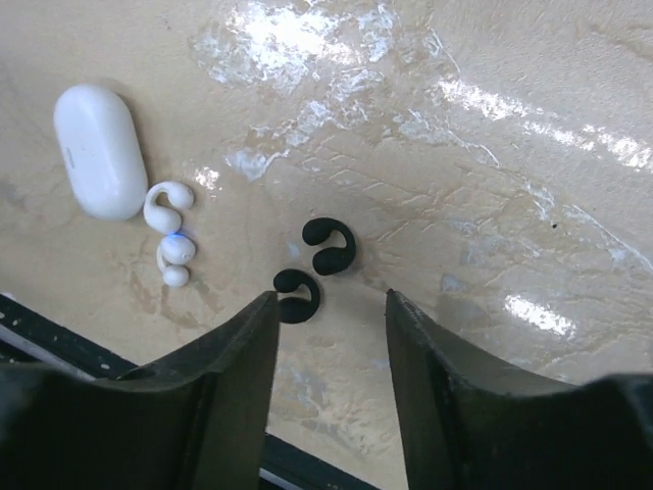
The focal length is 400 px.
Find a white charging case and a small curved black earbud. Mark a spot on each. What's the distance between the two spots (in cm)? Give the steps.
White charging case: at (94, 125), depth ≈ 18.7 cm
Small curved black earbud: at (334, 259), depth ≈ 18.3 cm
Offset across the image ≈ 12.9 cm
Depth offset = 18.7 - 18.3 = 0.4 cm
Straight-line distance = √(offset across the image² + depth offset²) = √(12.9² + 0.4²) = 12.9 cm
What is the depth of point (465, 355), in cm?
8.5
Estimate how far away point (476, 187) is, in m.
0.17
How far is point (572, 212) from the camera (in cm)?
16.2
